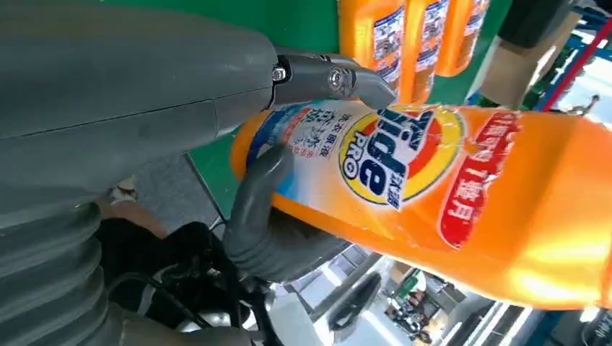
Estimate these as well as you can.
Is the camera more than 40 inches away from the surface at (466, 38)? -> No.
